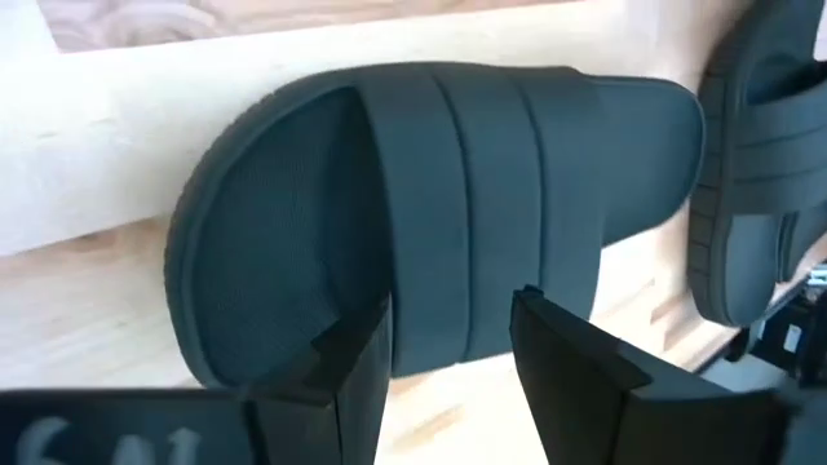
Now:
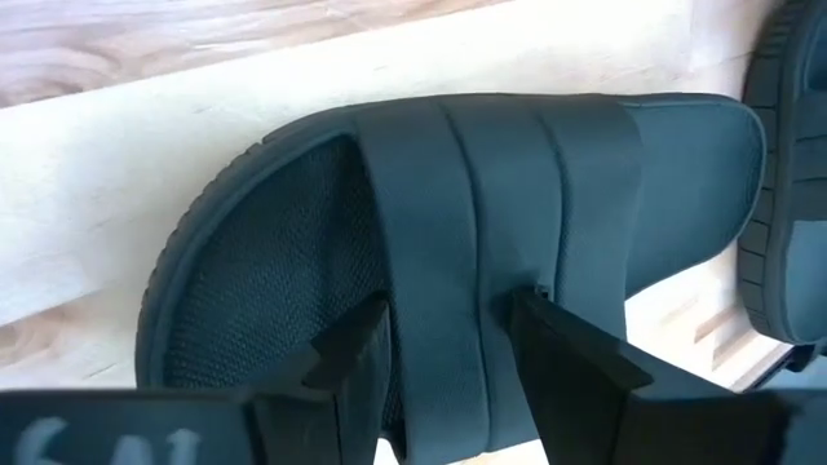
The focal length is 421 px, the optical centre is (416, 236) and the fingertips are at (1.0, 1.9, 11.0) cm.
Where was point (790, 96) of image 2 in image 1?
[732, 108]
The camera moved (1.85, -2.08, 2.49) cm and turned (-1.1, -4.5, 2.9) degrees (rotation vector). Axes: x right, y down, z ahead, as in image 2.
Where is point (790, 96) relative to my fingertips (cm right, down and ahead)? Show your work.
Match in image 1: (732, 108)
Lens distortion: small
Corrected for the turn = (732, 108) rotated by (1.1, 4.5, -2.9) degrees = (782, 72)
Shift in y = 72 − 96 = -24 px
Pixels from centre = 72 − 236 = -164 px
Depth = (focal length × move down − pixels from centre × move ahead) / shift = (421 × (-2.08) − (-164) × 2.49) / (-24) = (-875.68 − (-408.36)) / (-24) = -467.32 / (-24) = 19.5 cm
Right of the camera ≈ 17.6 cm
Down from the camera ≈ -6.6 cm
Offset = (right, down, depth) − fingertips = (17.6, -6.6, 19.5) − (1.0, 1.9, 11.0) = (16.6, -8.5, 8.5) cm
Between the fingers? no
